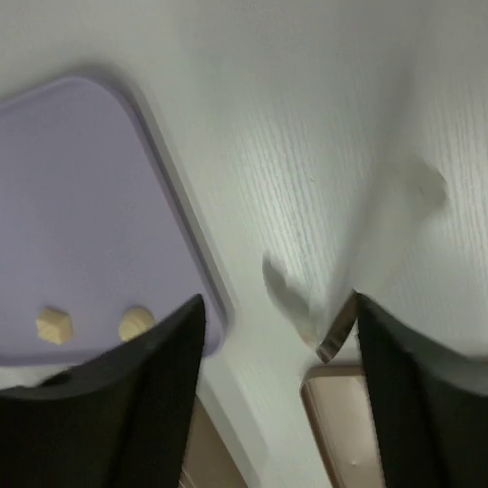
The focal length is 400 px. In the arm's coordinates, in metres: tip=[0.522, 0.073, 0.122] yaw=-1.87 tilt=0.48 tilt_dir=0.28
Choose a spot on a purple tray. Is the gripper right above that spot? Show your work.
Purple tray: pixel (75, 229)
Where the gripper would land: (329, 202)
Gap right in the image ≈ -0.198 m
Gap up in the image ≈ -0.040 m
Image right, in the arm's axes = (cos(yaw), sin(yaw)) = (cos(-1.87), sin(-1.87)) = (-0.295, -0.956)
Image up, in the arm's axes = (-sin(yaw), cos(yaw)) = (0.956, -0.295)
Move = gap right × image right + gap up × image up = -0.198 × (-0.295, -0.956) + (-0.040) × (0.956, -0.295) = (0.020, 0.201) m
Goal = tip + move = (0.522, 0.073) + (0.020, 0.201) = (0.542, 0.274) m
Distance to move = √(0.020² + 0.201²) = 0.202 m
Lined up (within 0.02 m)? 0.202 ≥ 0.02, so no
